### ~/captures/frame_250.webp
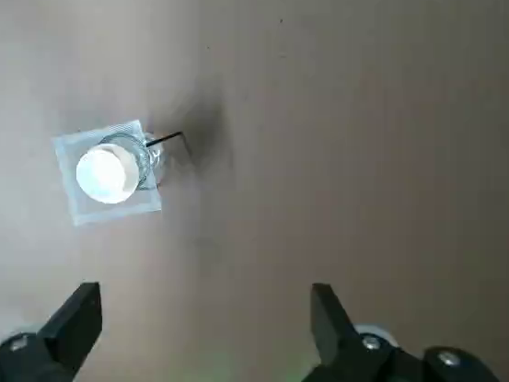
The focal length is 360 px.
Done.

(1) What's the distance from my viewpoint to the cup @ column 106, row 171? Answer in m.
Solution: 0.483 m
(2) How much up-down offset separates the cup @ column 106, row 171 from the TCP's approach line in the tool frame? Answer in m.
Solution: up 0.004 m
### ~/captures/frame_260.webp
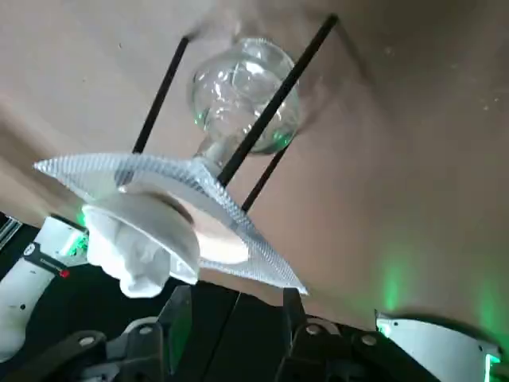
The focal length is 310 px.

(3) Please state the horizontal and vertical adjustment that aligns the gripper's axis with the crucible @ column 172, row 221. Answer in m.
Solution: left 0.031 m / up 0.041 m
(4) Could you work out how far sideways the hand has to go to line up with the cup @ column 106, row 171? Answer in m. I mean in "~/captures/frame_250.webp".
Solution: left 0.158 m
